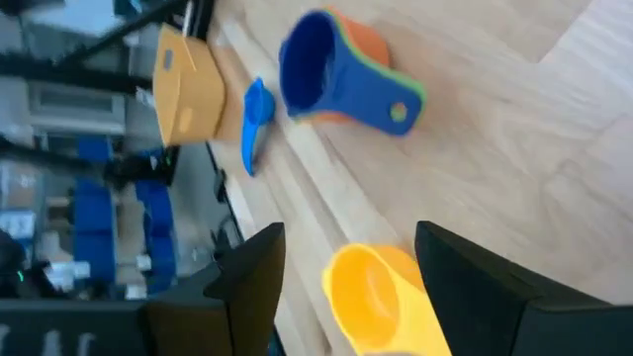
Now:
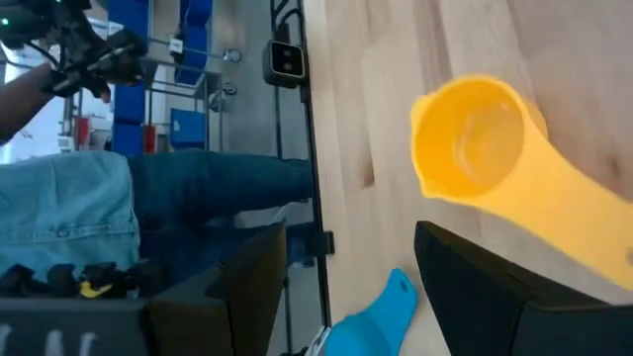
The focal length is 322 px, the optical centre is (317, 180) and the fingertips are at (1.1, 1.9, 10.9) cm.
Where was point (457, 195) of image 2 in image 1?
[380, 345]
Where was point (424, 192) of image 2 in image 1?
[357, 352]
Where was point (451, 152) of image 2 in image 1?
[368, 303]
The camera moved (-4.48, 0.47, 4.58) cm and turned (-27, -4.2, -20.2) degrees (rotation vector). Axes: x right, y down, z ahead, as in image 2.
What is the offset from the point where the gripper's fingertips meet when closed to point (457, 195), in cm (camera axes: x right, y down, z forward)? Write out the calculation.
In image 1: (380, 345)
Lens distortion: small
Without the rotation = (380, 345) rotated by (27, 4.2, 20.2) degrees = (366, 198)
Parallax in x = 366 - 457 = -91 px
Pixels from centre = 366 - 317 = 49 px
Depth = (focal length · move right - pixels from centre · move ahead) / parallax = (322 · (-4.48) - 49 · 4.58) / (-91) = (-1442.56 - 224.42) / (-91) = -1666.98 / (-91) = 18.3 cm
Right of the camera = (x - centre x) · depth / focal length = (457 - 317) · 18.3 / 322 = 8.0 cm
Down from the camera = (y - centre y) · depth / focal length = (195 - 180) · 18.3 / 322 = 0.9 cm
From the fingertips = (right, down, depth) - fingertips = (8.0, 0.9, 18.3) - (1.1, 1.9, 10.9) = (6.9, -1.0, 7.4) cm
Would the fingertips close on that exact spot? no
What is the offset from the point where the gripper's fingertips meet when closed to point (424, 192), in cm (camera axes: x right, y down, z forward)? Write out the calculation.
In image 1: (357, 352)
Lens distortion: small
Without the rotation = (357, 352) rotated by (27, 4.2, 20.2) degrees = (345, 196)
Parallax in x = 345 - 424 = -79 px
Pixels from centre = 345 - 317 = 28 px
Depth = (focal length · move right - pixels from centre · move ahead) / parallax = (322 · (-4.48) - 28 · 4.58) / (-79) = (-1442.56 - 128.24) / (-79) = -1570.8 / (-79) = 19.9 cm
Right of the camera = (x - centre x) · depth / focal length = (424 - 317) · 19.9 / 322 = 6.6 cm
Down from the camera = (y - centre y) · depth / focal length = (192 - 180) · 19.9 / 322 = 0.7 cm
From the fingertips = (right, down, depth) - fingertips = (6.6, 0.7, 19.9) - (1.1, 1.9, 10.9) = (5.5, -1.2, 9.0) cm
Would the fingertips close on that exact spot? no
